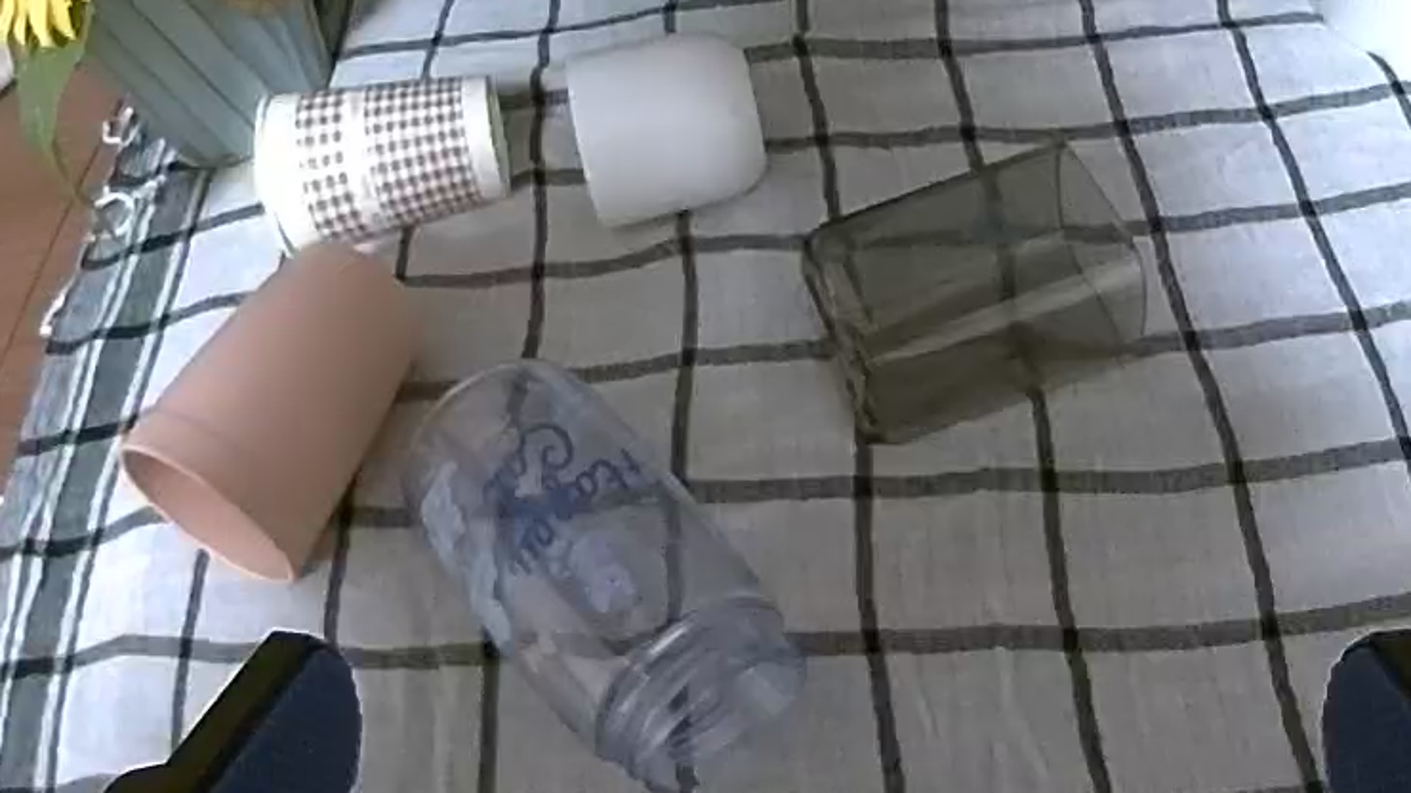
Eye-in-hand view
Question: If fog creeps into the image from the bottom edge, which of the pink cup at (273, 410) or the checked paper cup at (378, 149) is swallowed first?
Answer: The pink cup.

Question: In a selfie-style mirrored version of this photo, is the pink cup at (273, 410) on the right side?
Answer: Yes.

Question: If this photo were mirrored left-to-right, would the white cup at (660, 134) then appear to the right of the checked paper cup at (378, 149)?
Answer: No.

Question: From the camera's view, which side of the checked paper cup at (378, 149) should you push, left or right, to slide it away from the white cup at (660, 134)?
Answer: Right.

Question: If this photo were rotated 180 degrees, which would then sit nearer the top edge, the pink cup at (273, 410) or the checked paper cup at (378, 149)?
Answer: The pink cup.

